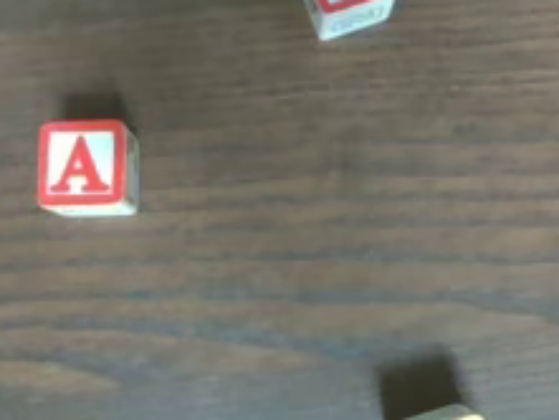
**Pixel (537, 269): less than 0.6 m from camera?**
yes

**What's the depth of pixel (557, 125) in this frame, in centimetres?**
31.9

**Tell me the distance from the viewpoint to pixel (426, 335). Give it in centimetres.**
31.1

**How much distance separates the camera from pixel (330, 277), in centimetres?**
31.4

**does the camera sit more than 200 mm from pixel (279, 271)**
yes

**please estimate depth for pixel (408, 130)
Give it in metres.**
0.320

